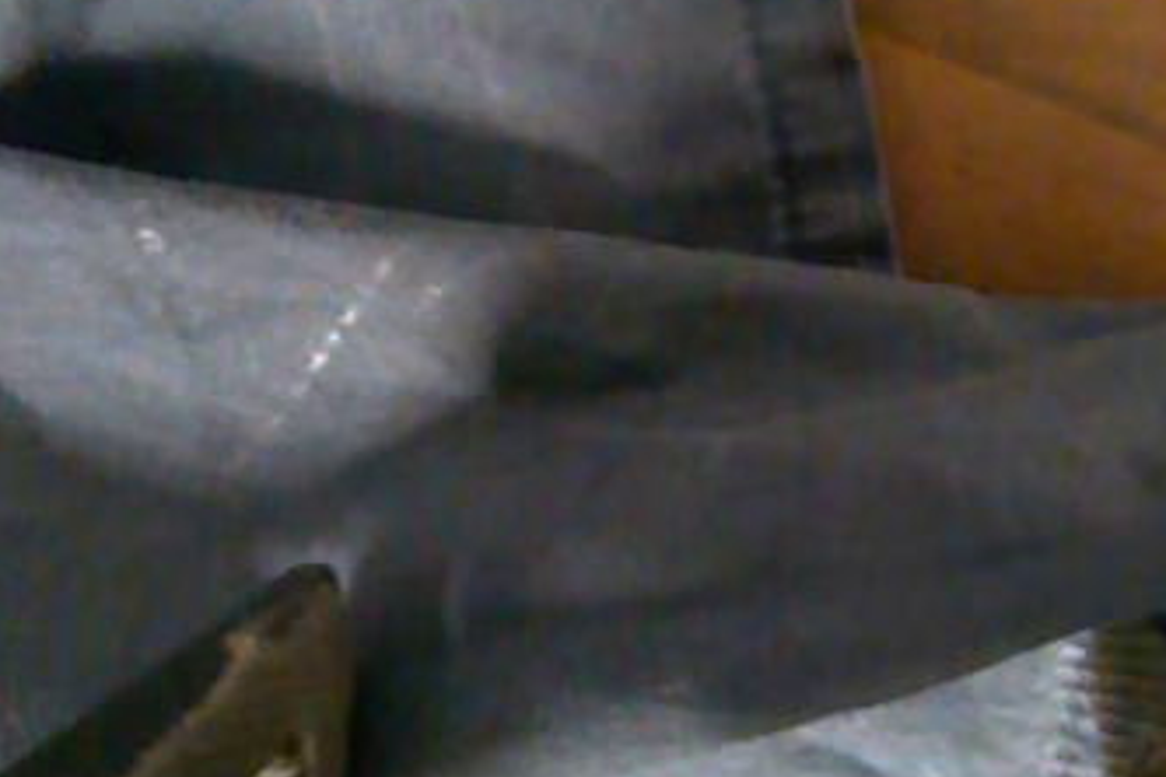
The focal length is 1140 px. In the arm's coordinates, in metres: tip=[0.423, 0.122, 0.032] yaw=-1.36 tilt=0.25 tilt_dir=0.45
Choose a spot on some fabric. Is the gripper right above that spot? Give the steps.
Fabric: pixel (243, 194)
Spot straight below the gripper: (714, 599)
Error right in the image ≈ -0.054 m
Error up in the image ≈ 0.032 m
Image right, in the arm's axes = (cos(yaw), sin(yaw)) = (cos(-1.36), sin(-1.36)) = (0.209, -0.978)
Image up, in the arm's axes = (-sin(yaw), cos(yaw)) = (0.978, 0.209)
Move = error right × image right + error up × image up = -0.054 × (0.209, -0.978) + 0.032 × (0.978, 0.209) = (0.020, 0.059) m
New position = tip + move = (0.423, 0.122) + (0.020, 0.059) = (0.443, 0.181) m
Length of the move = √(0.020² + 0.059²) = 0.062 m
Lined up (within 0.02 m)? 0.062 ≥ 0.02, so no
